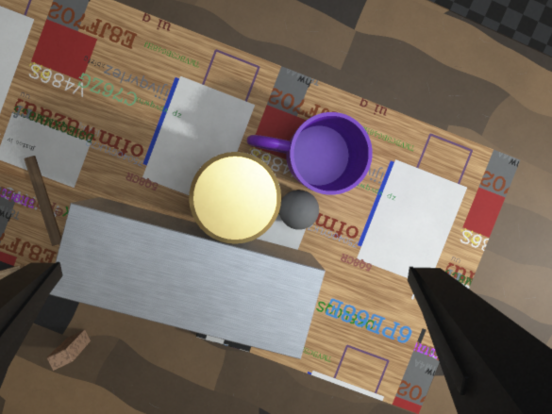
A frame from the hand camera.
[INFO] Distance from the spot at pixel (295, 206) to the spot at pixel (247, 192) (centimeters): 8.7
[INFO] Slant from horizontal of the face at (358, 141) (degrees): 87
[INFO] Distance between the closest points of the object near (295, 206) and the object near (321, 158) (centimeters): 0.4
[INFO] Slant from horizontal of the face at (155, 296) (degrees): 0
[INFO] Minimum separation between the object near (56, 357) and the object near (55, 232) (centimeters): 9.3
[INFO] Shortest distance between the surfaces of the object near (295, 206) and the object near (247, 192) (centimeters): 0.8
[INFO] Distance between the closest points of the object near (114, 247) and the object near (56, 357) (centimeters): 5.7
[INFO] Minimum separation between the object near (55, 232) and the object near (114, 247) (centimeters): 2.4
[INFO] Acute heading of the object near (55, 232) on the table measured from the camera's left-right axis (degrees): 74
